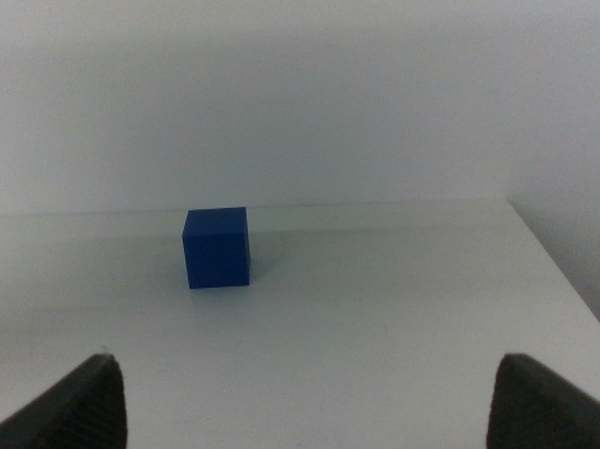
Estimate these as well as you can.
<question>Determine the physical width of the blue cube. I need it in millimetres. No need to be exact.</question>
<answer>Measured across, the blue cube comes to 52 millimetres.</answer>
